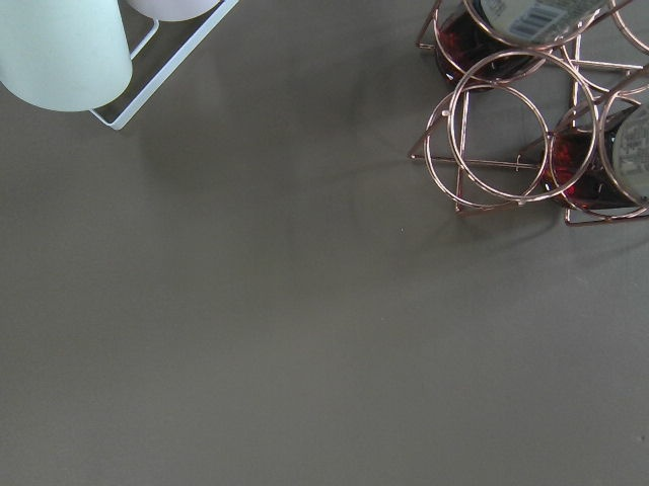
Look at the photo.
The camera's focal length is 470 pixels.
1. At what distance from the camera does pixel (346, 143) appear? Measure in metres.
0.382 metres
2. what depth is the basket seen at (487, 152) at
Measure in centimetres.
38.5 centimetres
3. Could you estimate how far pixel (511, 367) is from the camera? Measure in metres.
0.383 metres
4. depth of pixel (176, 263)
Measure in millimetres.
378 millimetres
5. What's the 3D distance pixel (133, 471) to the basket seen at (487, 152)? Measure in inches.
15.1 inches
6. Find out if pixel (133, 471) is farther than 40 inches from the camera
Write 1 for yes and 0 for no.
0
